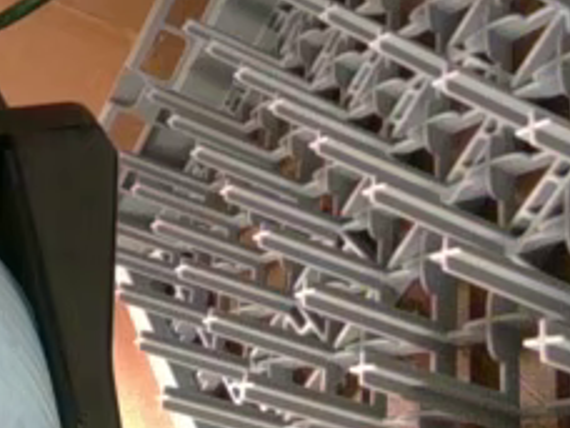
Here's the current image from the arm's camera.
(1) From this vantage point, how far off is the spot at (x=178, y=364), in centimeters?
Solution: 50.2 centimeters
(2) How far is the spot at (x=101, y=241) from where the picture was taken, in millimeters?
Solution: 133 millimeters
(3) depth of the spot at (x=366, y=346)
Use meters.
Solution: 0.435 meters
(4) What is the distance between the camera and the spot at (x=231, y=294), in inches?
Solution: 19.1 inches
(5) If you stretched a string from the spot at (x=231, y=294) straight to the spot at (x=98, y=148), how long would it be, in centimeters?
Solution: 34.6 centimeters
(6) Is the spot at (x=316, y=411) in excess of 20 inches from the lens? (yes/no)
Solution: No
